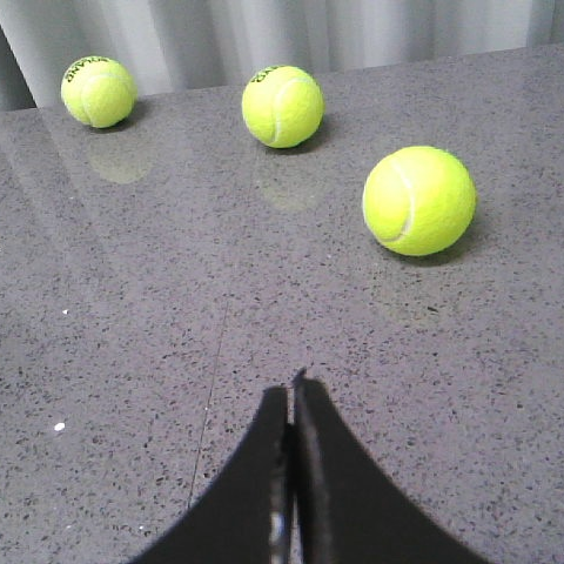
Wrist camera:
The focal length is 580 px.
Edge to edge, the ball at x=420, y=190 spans 7 centimetres.
